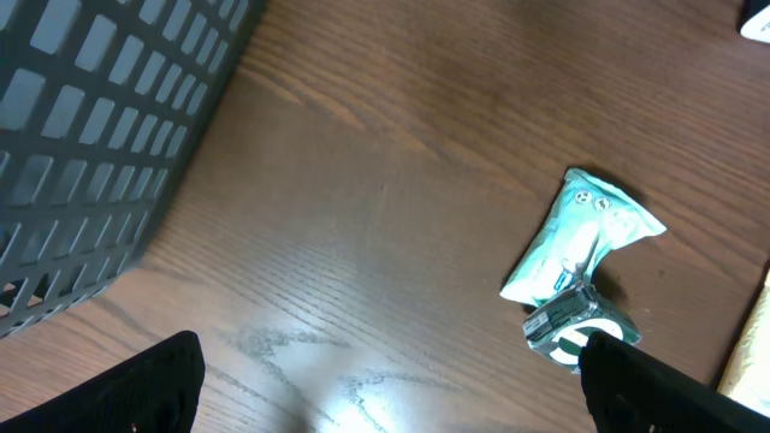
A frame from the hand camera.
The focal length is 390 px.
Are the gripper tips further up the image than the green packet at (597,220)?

No.

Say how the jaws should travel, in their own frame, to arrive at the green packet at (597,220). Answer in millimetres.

Move 168 mm to the right, 66 mm down and 207 mm forward.

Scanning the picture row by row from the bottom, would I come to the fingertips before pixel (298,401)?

No.

